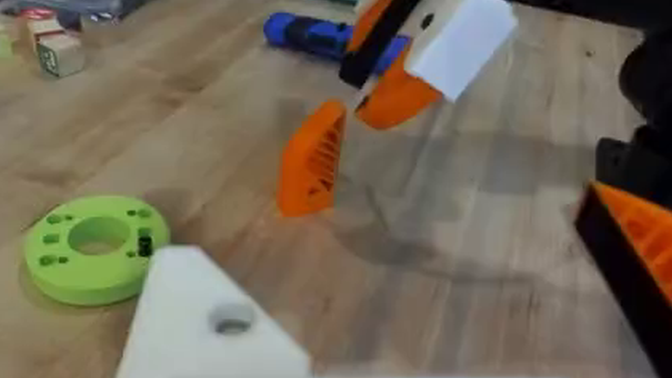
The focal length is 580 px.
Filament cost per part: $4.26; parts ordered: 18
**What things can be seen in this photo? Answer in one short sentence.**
There is a green ring-shaped part, an orange slotted piece, a blue and black object, some small blocks, and white, orange and black gripper parts.

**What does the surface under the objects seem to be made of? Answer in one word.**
Wood

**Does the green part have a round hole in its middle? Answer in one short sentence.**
Yes, the green part has a round hole in its middle.

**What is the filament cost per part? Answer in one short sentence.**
The filament cost per part is $4.26.

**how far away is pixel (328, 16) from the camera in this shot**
Approximately 77.3 centimeters.

